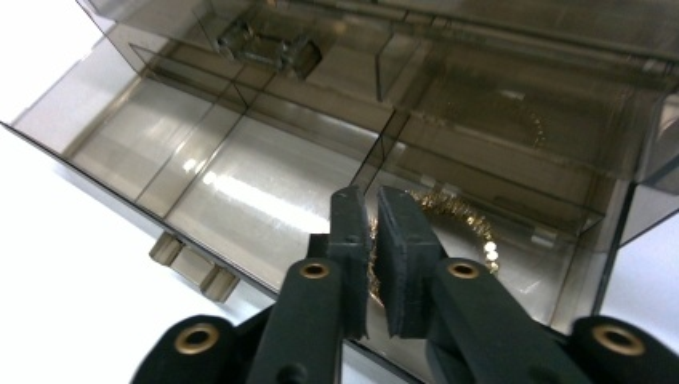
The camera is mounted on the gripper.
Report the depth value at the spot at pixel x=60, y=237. approximately 15.2 cm
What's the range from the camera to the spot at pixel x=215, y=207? approximately 14.6 cm
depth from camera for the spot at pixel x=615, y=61 approximately 6.5 cm
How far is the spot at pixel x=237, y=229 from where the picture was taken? approximately 13.9 cm
